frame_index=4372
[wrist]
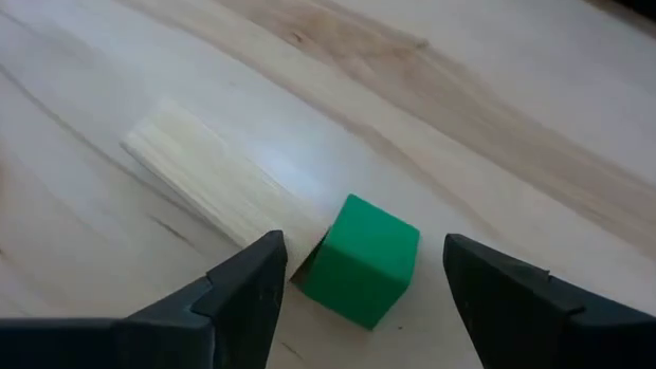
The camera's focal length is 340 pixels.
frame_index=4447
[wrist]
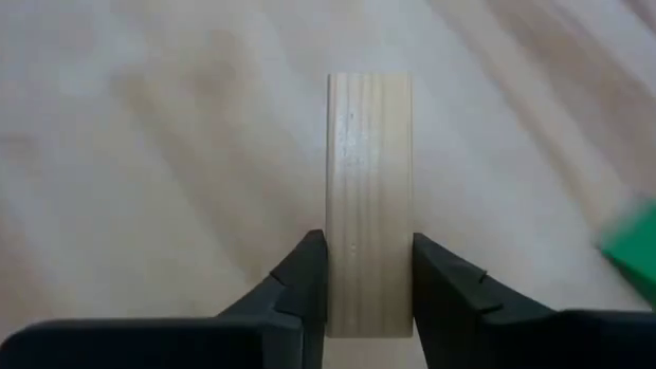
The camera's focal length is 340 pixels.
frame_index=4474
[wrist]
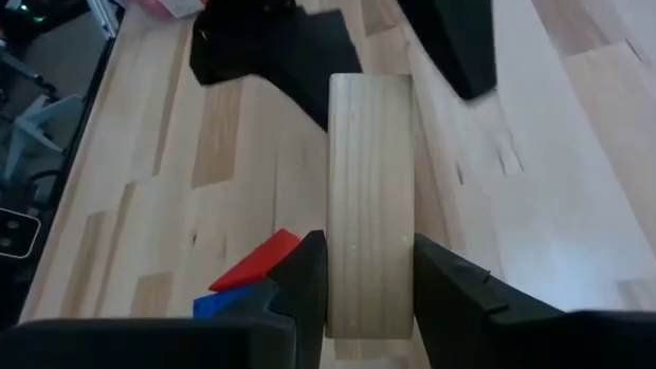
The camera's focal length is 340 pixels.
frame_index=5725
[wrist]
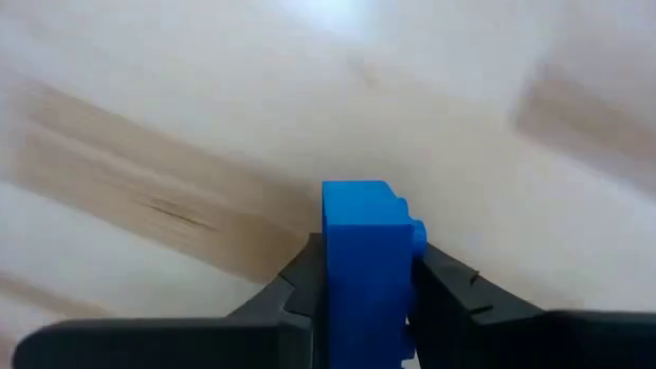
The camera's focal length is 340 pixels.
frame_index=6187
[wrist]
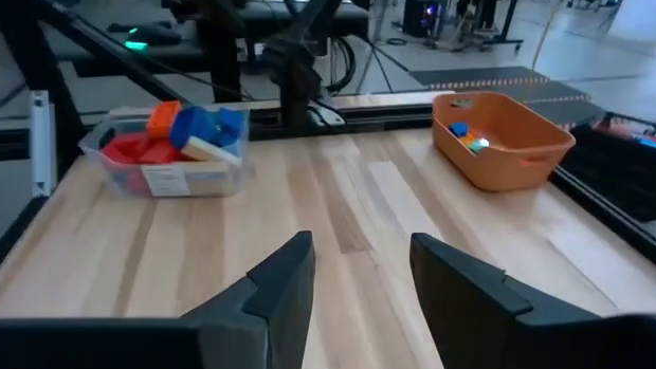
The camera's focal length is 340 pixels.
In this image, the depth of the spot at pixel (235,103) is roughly 76.1 cm.
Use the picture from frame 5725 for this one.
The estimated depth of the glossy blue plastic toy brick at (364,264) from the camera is 8.0 cm.
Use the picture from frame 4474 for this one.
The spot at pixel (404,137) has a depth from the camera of 9.8 cm.
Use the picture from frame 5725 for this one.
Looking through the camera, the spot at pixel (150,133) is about 11.4 cm away.
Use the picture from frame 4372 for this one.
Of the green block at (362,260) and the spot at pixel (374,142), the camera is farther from the spot at pixel (374,142).
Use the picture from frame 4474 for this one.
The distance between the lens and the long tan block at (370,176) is 9.7 cm.
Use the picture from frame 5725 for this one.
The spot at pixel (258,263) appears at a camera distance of 12.5 cm.
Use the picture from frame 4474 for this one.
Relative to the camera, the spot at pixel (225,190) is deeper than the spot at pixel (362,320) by 20.9 cm.
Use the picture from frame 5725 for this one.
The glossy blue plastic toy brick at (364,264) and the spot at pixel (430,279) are 1.5 cm apart.
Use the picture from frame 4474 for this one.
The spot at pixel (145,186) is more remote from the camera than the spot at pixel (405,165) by 24.7 cm.
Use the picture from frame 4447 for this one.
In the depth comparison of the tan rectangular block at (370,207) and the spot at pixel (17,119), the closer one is the tan rectangular block at (370,207).
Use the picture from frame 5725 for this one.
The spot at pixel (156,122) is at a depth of 11.3 cm.
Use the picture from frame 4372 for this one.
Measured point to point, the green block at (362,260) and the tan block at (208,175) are 6.4 cm apart.
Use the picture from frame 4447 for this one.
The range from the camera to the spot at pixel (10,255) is 14.9 cm.
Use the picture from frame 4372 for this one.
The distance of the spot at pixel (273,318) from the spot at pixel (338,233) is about 3.4 cm.
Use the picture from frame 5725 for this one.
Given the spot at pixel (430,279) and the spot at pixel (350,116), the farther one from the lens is the spot at pixel (350,116).
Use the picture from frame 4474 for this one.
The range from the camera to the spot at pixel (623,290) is 16.7 cm.
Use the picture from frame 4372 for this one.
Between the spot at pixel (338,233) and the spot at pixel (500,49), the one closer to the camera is the spot at pixel (338,233).
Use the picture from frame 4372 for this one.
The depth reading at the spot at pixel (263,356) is 8.6 cm.
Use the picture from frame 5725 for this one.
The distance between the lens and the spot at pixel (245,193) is 11.9 cm.
